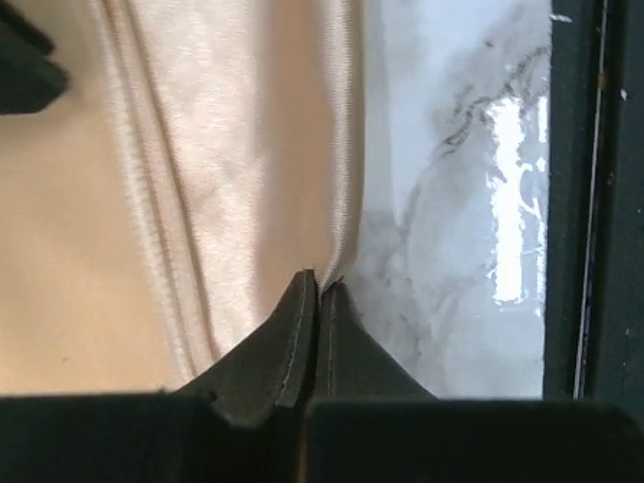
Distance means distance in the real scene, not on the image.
I'd like to know the distance between the spot at [98, 332] and the spot at [366, 340].
12.4 cm.

Which is at a greater distance from the camera, the spot at [38, 149] or the spot at [366, 340]?
The spot at [38, 149].

Compute the depth of the spot at [385, 121] in camera coordinates.
16.9 cm.

Need depth of the spot at [49, 449] from the camera.
3.3 cm.

Please report the distance between the lens and the spot at [602, 280].
17.7 cm.

How far away from the viewer does the spot at [98, 332] sit?
19.2 cm.

What distance separates the spot at [261, 140] from the camera?
17.2 cm.

Estimate the real-world distance between the spot at [38, 149] and the spot at [49, 449].
16.5 cm.

